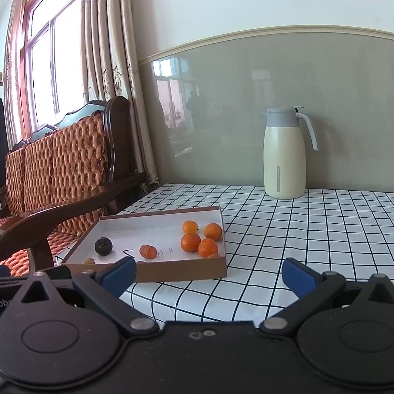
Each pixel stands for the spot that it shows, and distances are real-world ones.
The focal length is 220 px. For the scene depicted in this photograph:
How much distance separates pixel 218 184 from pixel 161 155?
283 mm

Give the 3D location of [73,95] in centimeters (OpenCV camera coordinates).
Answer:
(-81.7, -67.1, 122.1)

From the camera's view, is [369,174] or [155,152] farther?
[155,152]

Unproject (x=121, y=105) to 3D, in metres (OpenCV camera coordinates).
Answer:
(-0.315, -0.379, 0.847)

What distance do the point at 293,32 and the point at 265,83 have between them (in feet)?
0.73

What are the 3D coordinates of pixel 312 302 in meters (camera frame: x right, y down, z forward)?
(0.038, 0.035, 0.062)

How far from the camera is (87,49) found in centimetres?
82.2

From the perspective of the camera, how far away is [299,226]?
49.5cm

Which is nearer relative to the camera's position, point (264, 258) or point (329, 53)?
point (264, 258)

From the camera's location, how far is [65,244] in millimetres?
873

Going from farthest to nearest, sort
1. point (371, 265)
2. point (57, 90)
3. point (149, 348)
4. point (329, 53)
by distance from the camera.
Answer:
point (57, 90)
point (329, 53)
point (371, 265)
point (149, 348)

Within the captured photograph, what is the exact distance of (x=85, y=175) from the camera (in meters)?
0.89

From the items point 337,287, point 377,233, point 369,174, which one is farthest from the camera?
point 369,174

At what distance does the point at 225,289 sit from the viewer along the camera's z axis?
0.35 meters

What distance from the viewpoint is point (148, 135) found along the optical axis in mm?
931

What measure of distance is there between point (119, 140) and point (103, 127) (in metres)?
0.09

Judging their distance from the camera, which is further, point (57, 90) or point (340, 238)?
point (57, 90)

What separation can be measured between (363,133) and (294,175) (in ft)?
1.00

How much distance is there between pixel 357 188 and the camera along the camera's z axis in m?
0.64

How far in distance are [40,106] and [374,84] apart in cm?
220.1

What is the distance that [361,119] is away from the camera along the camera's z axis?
565 mm

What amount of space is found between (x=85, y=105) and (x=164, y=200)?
0.64 meters

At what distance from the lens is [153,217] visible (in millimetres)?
576
